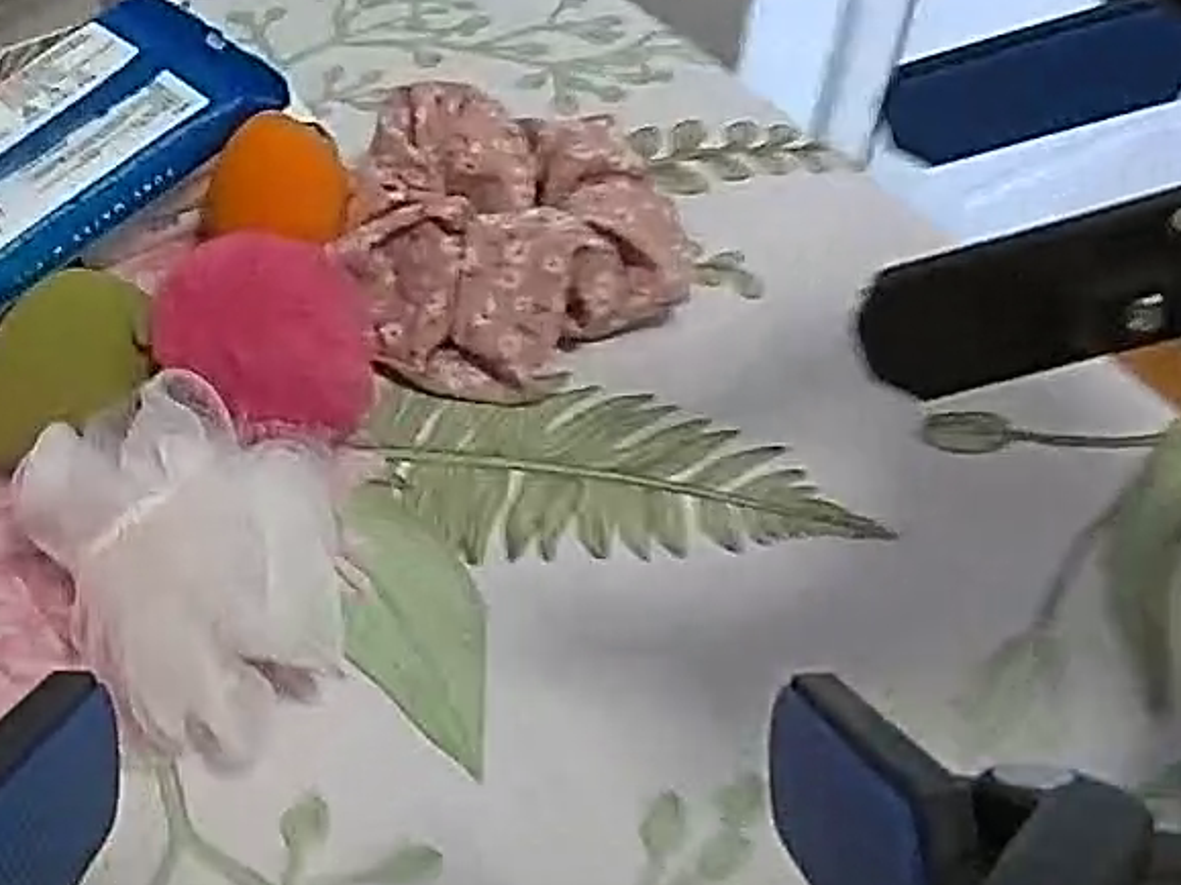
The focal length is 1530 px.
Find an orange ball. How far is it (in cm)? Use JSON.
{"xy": [280, 178], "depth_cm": 39.7}
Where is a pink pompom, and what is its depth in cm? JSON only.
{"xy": [264, 331], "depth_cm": 35.8}
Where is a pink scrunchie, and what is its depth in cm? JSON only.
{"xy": [515, 259], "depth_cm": 39.2}
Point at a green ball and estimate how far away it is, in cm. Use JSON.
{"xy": [60, 351], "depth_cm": 35.7}
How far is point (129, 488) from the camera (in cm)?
32.3
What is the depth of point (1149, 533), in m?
0.382
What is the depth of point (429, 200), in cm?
40.8
